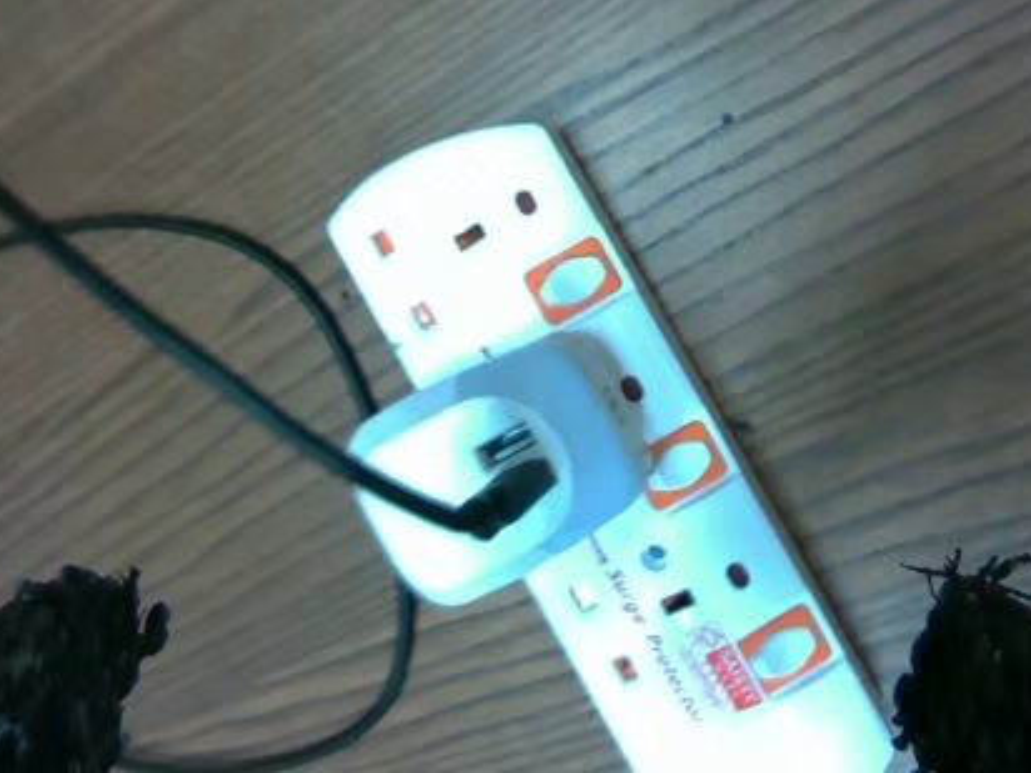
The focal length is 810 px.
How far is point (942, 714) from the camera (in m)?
0.090
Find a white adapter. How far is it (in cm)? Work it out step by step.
Location: (519, 411)
Edges: (373, 527), (624, 415)
Size in the image = √((624 - 373)² + (527 - 415)²) = 275 px
Physical size ≈ 6.5 cm
Depth = focal length × physical size / size in the image = 810 × 6.5 / 275 = 19.1 cm
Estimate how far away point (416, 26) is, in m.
0.235
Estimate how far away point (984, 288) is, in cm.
20.4
